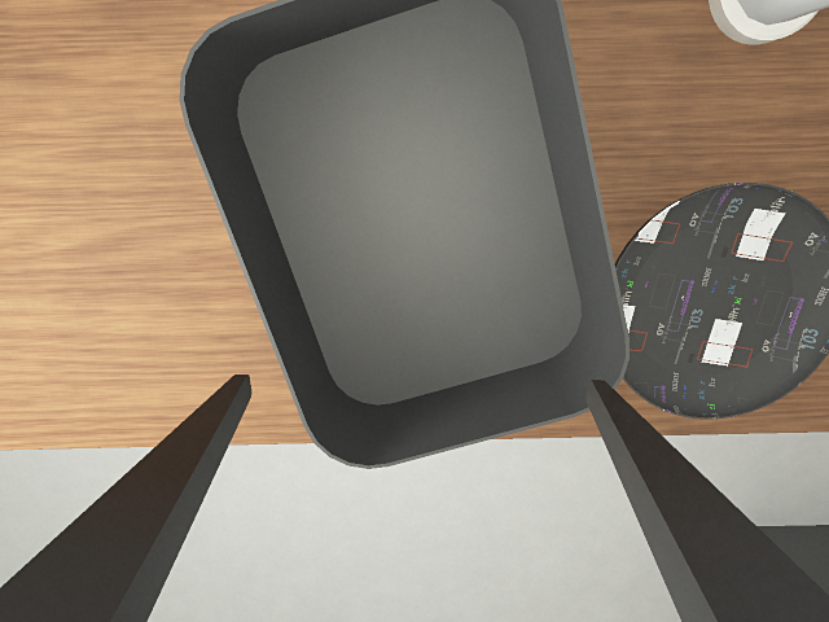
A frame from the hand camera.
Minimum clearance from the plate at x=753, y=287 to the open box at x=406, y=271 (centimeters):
0.9 centimeters
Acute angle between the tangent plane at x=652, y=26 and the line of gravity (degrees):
90 degrees
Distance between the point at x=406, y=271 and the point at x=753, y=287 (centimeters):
33.3 centimeters
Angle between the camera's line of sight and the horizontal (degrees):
74 degrees
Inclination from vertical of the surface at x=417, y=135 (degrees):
90 degrees
